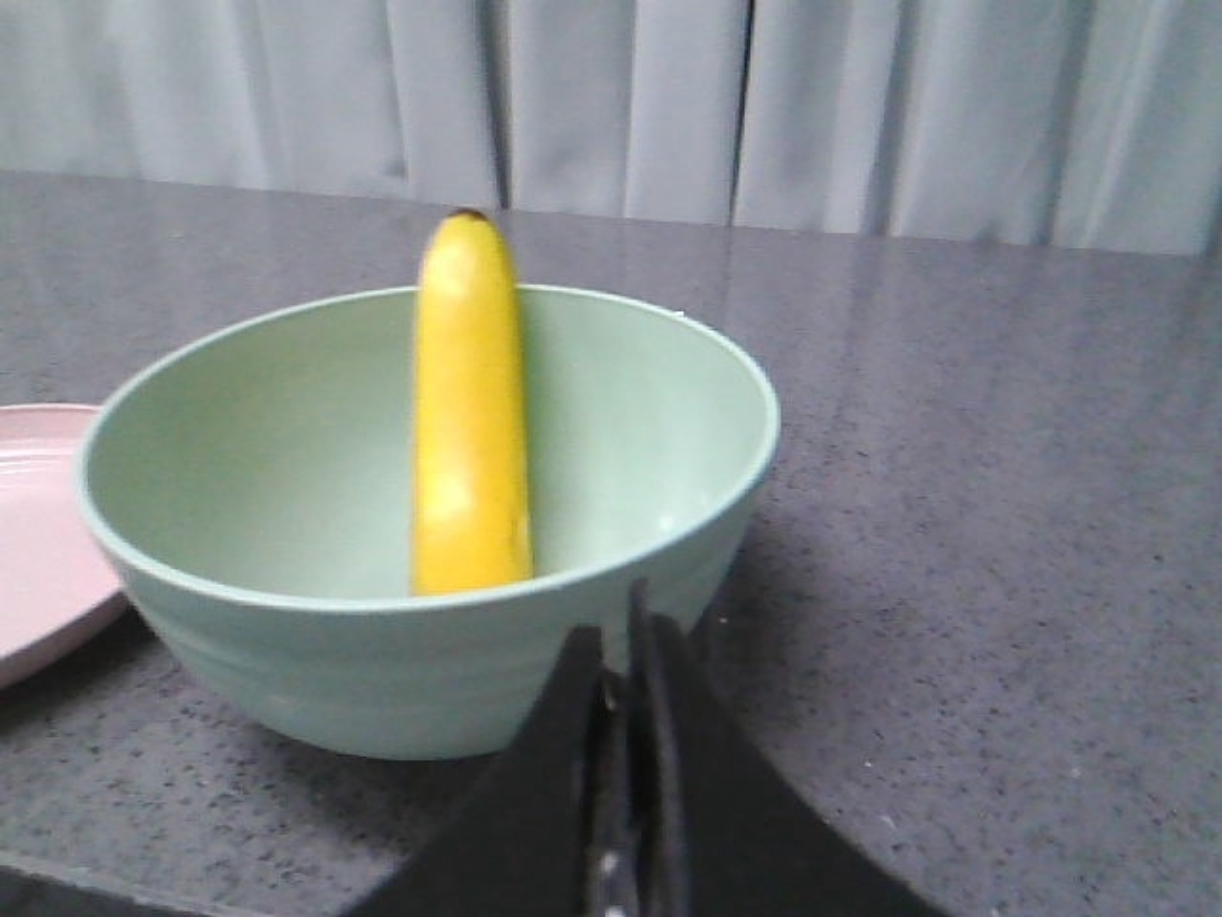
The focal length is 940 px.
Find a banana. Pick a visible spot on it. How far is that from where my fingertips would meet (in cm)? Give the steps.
Where the fingertips would meet: at (629, 694), depth ≈ 11.7 cm
Banana: at (468, 430), depth ≈ 31.8 cm
Ahead = object depth − fingertip depth = 31.8 − 11.7 = 20.1 cm
Right of the fingertips ≈ -4.9 cm
Down from the fingertips ≈ -3.4 cm
Total distance = √(ahead² + right² + down²) = √(20.1² + (-4.9)² + (-3.4)²) = 21.0 cm
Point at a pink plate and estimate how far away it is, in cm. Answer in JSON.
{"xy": [58, 581], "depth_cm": 35.6}
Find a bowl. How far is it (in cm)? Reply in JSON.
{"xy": [243, 488], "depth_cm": 32.7}
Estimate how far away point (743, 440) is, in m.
0.293
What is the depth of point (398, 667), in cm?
21.0
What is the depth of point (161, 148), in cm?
87.4
